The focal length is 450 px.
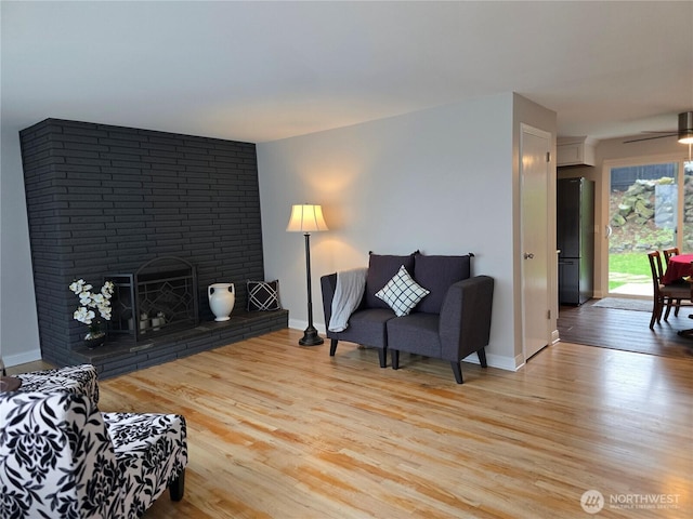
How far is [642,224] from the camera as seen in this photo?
6.51 m

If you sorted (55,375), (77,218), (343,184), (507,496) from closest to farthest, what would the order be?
(507,496)
(55,375)
(77,218)
(343,184)

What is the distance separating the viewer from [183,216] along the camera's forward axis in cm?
501

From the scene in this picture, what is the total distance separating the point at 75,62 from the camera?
266 cm

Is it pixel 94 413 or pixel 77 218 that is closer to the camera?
pixel 94 413

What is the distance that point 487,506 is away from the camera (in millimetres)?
2047

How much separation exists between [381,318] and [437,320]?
51 cm

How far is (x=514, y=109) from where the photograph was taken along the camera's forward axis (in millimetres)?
3686

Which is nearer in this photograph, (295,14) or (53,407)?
(53,407)

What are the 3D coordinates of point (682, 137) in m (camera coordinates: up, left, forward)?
(1.32, -3.64, 4.84)

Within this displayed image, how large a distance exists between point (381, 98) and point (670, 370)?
3256mm

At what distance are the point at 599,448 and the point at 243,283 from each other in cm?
422

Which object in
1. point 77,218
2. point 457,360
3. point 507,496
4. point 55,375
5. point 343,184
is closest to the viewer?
point 507,496

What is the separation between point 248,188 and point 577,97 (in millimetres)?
3760

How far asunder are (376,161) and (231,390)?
8.59ft

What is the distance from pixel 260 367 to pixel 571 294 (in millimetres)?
4642

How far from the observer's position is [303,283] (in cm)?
544

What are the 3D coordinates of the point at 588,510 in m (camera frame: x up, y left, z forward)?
(-1.12, -1.08, 1.99)

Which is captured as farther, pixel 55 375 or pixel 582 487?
pixel 55 375

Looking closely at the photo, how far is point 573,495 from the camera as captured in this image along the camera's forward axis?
6.88 feet

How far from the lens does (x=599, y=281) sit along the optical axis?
22.7 feet

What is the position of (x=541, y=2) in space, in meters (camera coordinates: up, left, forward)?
(1.21, -0.92, 2.10)

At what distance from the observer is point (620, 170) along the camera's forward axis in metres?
6.66
